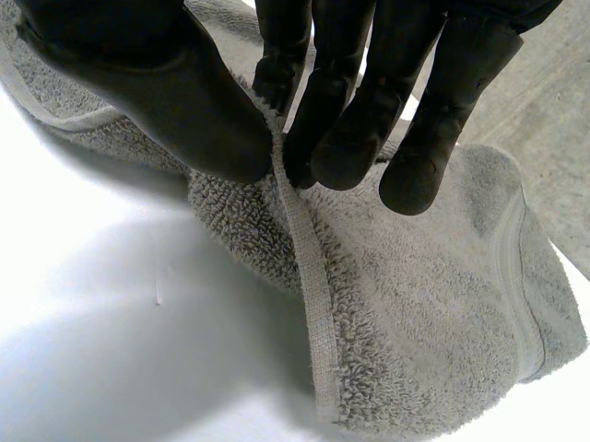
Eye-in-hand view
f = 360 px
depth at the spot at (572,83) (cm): 53.5
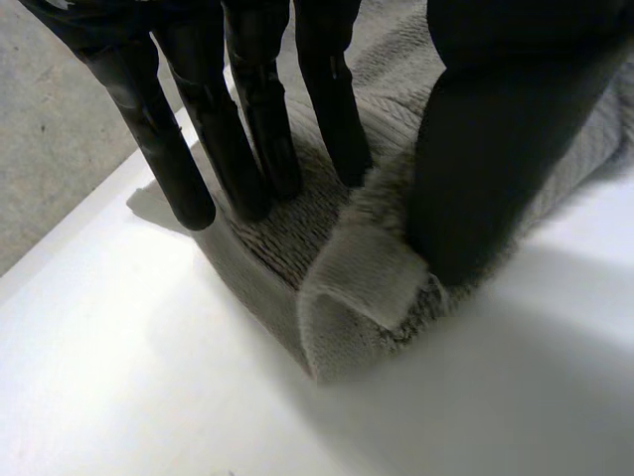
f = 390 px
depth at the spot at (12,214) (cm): 53.1
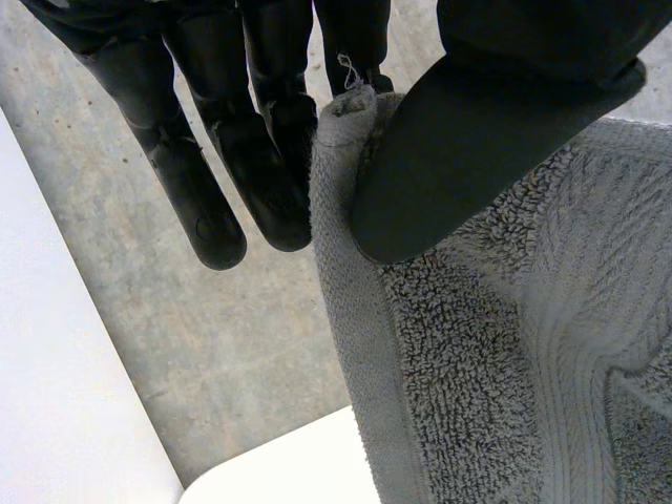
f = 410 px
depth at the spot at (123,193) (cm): 59.4
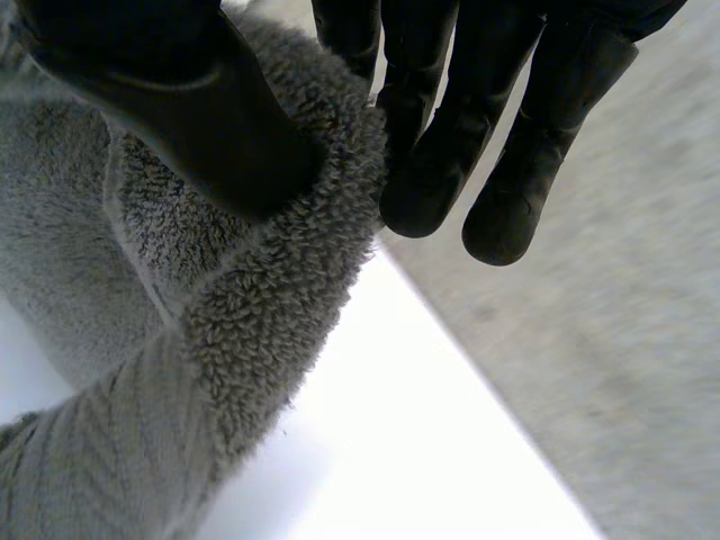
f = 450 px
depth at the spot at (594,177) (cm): 58.1
